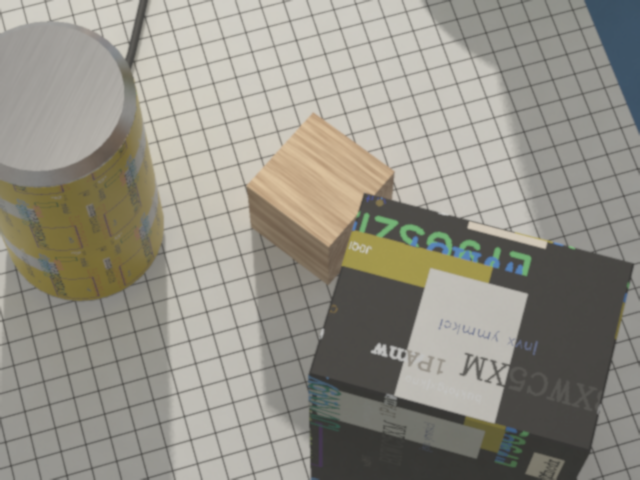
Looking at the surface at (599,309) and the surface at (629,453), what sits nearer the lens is the surface at (599,309).
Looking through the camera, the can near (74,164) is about 0.592 m away.
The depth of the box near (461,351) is 0.529 m.
